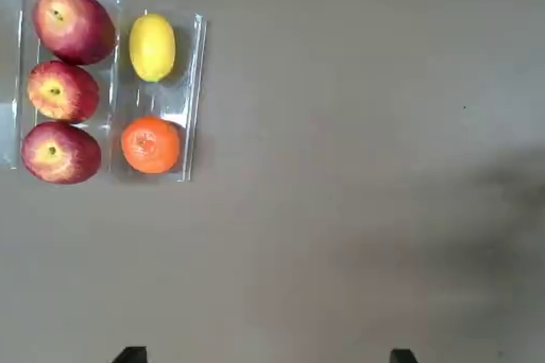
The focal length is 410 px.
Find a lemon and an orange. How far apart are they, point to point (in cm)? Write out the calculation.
Lemon: pixel (153, 35), depth ≈ 50.2 cm
Orange: pixel (150, 141), depth ≈ 52.6 cm
Gap in the image plane ≈ 12.7 cm
Depth gap = 52.6 - 50.2 = 2.4 cm
Distance = √(gap in the image plane² + depth gap²) = √(12.7² + 2.4²) = 12.9 cm
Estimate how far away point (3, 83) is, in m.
0.590
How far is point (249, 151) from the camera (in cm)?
61.3
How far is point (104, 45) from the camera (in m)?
0.475
